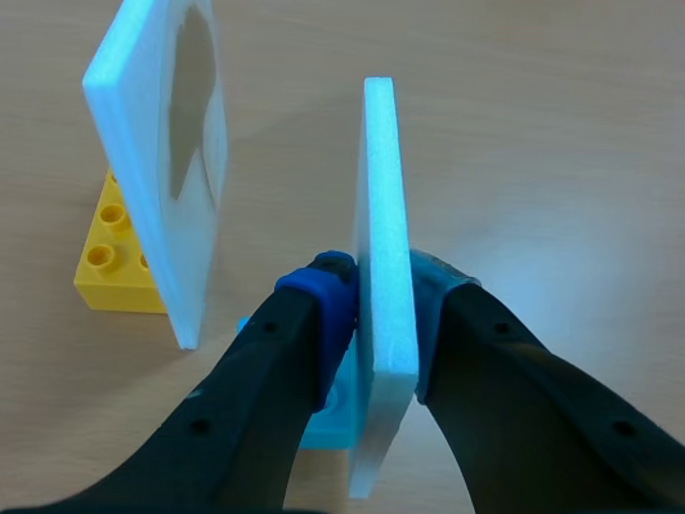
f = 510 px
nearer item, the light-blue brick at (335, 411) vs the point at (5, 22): The light-blue brick at (335, 411)
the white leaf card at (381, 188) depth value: 0.114 meters
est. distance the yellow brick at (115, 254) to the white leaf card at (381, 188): 0.090 meters
